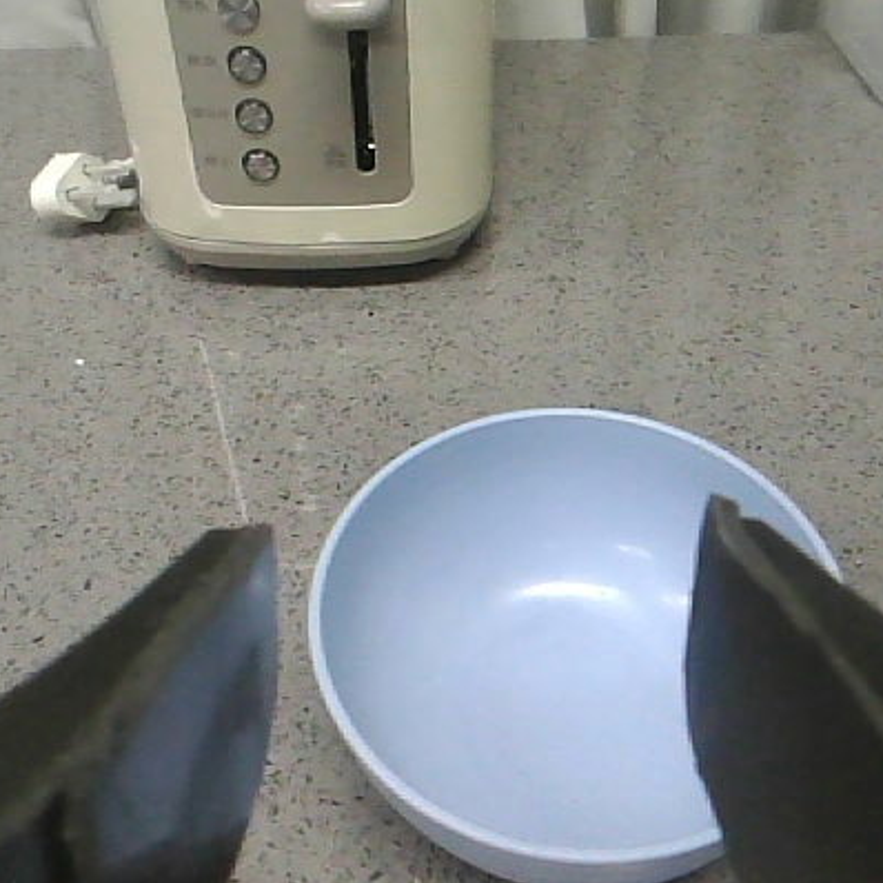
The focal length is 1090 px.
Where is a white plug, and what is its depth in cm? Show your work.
Position in the image: (80, 187)
Opposite edges: (84, 154), (84, 220)
Size in the image = 220 − 154 = 66 px
Physical size ≈ 2.9 cm
Depth = focal length × physical size / size in the image = 1090 × 2.9 / 66 = 47.9 cm
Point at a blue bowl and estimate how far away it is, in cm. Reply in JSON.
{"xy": [500, 600], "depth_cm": 32.5}
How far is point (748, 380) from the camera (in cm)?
41.8
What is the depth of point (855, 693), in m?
0.081
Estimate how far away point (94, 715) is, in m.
0.078
